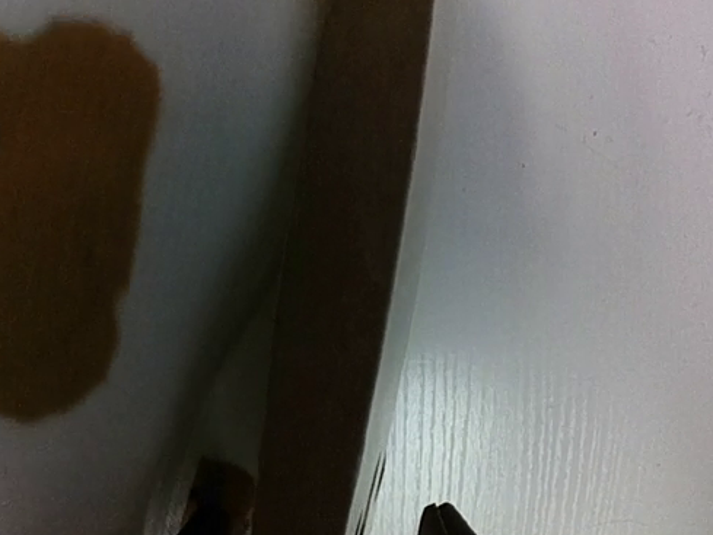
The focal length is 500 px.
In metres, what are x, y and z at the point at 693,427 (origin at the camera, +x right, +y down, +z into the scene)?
(0.156, 0.073, 0.188)

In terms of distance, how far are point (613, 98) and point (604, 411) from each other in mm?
133

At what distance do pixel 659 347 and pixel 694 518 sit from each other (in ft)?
0.316

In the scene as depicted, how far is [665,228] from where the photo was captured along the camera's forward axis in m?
0.185

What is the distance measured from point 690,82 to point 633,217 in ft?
0.227

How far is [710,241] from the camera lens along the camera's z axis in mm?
182

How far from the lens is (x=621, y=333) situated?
19.1 centimetres

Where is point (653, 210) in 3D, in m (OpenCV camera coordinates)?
(0.126, -0.024, 0.186)

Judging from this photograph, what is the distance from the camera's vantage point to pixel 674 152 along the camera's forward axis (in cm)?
18.2

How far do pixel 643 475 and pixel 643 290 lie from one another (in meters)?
0.087

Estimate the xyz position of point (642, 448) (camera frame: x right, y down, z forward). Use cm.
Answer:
(13.1, 8.1, 19.3)

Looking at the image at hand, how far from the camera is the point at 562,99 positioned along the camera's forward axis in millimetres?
189

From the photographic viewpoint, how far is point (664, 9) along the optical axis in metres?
0.177

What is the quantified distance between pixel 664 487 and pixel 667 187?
0.138m

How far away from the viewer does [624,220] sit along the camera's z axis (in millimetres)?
188

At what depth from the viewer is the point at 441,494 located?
0.206 m

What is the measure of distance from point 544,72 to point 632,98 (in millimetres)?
40

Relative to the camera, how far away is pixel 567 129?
0.189 meters
